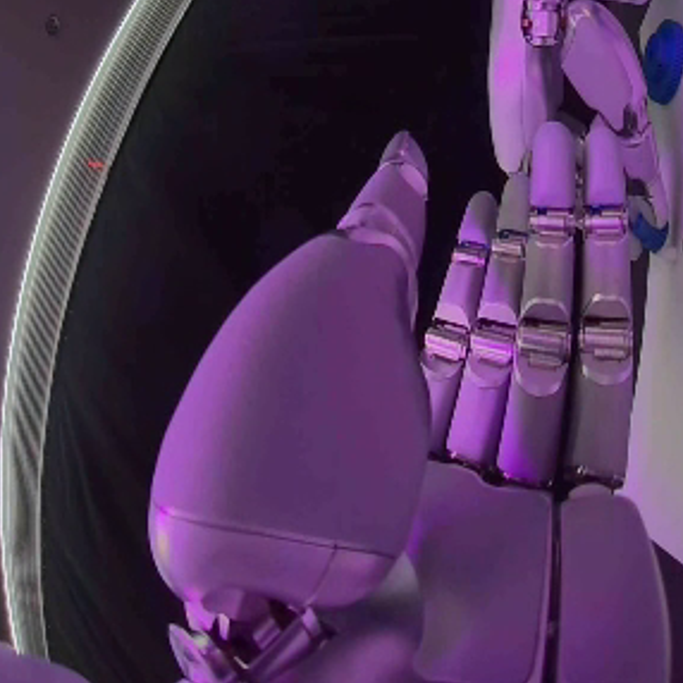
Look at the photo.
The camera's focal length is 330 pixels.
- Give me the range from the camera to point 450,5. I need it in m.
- 0.588m
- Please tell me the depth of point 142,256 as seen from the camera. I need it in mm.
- 912mm
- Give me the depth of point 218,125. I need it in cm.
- 84.0cm
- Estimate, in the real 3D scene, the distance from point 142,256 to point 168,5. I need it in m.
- 0.911m
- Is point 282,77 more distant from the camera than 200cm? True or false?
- False
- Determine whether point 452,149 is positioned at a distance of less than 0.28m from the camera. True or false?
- False
